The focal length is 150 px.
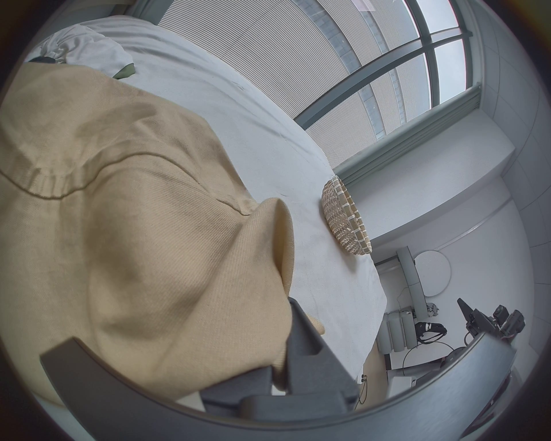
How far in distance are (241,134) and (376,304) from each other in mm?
801

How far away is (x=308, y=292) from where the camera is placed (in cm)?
23.2

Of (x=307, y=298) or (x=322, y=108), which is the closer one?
(x=307, y=298)

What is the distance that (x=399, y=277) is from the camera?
1699mm

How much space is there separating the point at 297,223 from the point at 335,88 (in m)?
1.37

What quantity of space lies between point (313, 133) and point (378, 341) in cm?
264.3

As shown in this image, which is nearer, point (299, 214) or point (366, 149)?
point (299, 214)

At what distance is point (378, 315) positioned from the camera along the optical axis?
1.631ft

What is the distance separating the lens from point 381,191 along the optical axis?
1570 millimetres

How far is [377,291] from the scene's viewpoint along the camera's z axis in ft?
2.03

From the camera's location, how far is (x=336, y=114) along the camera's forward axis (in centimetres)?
108.7

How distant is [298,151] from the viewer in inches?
23.03

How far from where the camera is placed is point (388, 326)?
137.8cm

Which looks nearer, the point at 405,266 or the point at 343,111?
the point at 343,111

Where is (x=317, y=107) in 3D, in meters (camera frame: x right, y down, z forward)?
(0.367, -0.958, 1.052)

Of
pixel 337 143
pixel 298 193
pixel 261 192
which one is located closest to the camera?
pixel 261 192

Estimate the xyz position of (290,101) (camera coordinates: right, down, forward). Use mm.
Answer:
(133, -998, 1041)

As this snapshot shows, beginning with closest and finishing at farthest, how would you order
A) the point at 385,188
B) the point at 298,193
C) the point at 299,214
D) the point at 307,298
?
the point at 307,298, the point at 299,214, the point at 298,193, the point at 385,188

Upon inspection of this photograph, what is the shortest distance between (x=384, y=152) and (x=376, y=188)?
44.7cm

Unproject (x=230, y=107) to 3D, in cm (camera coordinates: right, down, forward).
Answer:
(-11.6, -29.2, 32.1)

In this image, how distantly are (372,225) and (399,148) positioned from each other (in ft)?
3.21

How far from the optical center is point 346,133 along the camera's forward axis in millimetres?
1265

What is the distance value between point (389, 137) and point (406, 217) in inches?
35.77
